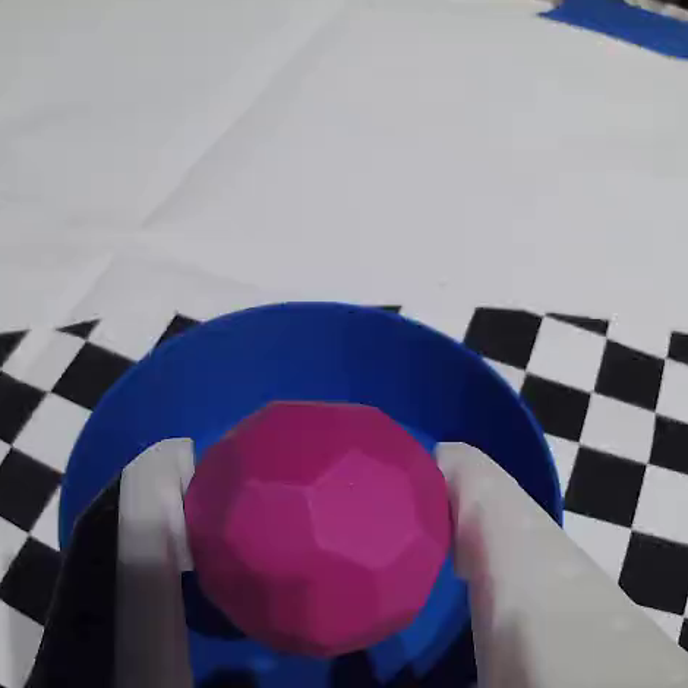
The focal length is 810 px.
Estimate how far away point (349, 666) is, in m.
0.164
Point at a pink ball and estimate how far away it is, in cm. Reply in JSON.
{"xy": [319, 518], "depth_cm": 9.5}
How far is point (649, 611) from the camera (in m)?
0.172
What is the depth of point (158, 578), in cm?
8.9
